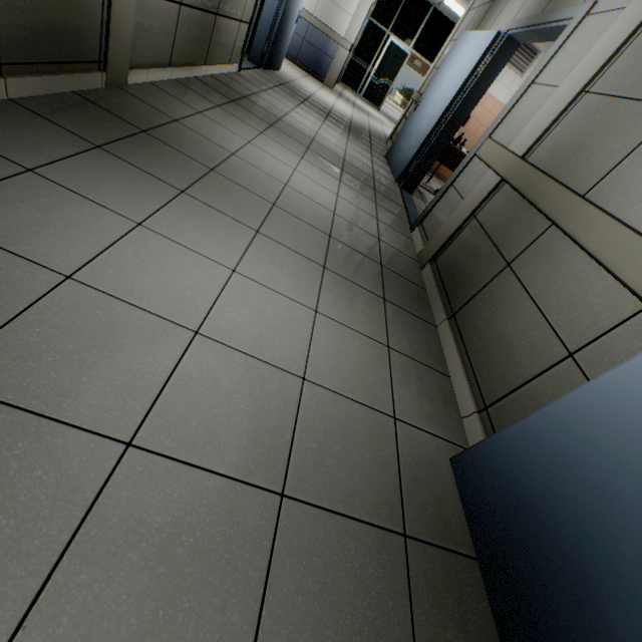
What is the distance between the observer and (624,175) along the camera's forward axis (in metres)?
1.60

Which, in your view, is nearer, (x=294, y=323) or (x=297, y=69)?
(x=294, y=323)

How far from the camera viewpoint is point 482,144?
3.03 metres

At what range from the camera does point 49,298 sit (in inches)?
44.2

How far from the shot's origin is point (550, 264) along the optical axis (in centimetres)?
177

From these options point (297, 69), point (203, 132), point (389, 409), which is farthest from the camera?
point (297, 69)

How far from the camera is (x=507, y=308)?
1.92 metres

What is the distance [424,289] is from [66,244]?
8.12ft

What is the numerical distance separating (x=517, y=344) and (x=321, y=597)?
1491 mm

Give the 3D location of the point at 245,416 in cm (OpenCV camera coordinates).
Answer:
(-28, 35, 119)

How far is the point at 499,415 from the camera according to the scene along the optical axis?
1643 millimetres

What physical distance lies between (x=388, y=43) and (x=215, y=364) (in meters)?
13.8

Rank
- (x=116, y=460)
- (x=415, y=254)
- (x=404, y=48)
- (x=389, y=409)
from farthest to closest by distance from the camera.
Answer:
1. (x=404, y=48)
2. (x=415, y=254)
3. (x=389, y=409)
4. (x=116, y=460)

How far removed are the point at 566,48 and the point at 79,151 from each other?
360 centimetres

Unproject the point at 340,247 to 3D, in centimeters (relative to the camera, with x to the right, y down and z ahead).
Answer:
(16, -59, 256)

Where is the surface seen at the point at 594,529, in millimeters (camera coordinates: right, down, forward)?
(812, 619, 954)

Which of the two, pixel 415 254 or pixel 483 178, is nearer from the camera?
pixel 483 178

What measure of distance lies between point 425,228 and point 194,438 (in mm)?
3216

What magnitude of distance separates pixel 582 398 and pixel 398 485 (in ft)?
2.43

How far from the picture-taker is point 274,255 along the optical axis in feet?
6.59

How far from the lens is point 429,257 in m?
3.03

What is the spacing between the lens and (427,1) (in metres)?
10.4

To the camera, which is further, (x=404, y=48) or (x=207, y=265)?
(x=404, y=48)
